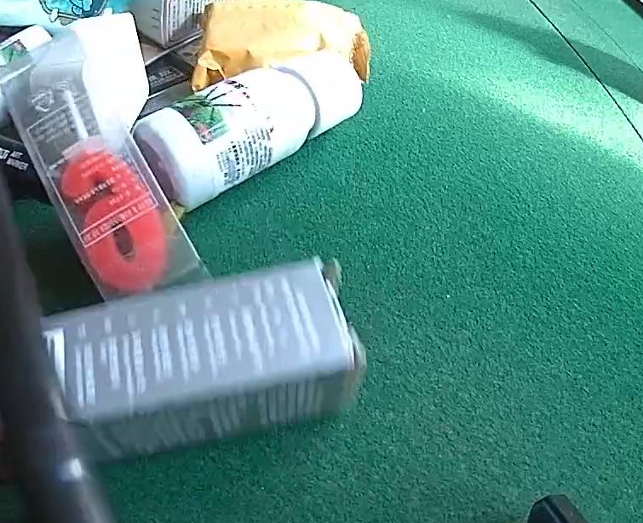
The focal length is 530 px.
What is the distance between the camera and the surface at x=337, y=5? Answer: ~34 centimetres
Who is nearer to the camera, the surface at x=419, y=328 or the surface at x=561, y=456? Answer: The surface at x=561, y=456
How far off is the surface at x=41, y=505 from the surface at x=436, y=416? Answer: ~11 centimetres
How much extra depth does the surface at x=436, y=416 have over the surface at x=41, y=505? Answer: ~7 centimetres
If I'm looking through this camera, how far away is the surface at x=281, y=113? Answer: ~19 centimetres
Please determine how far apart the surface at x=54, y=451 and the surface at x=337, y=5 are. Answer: ~34 centimetres
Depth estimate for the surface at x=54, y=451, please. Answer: ~8 centimetres
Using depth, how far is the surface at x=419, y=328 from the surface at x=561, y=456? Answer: ~6 centimetres
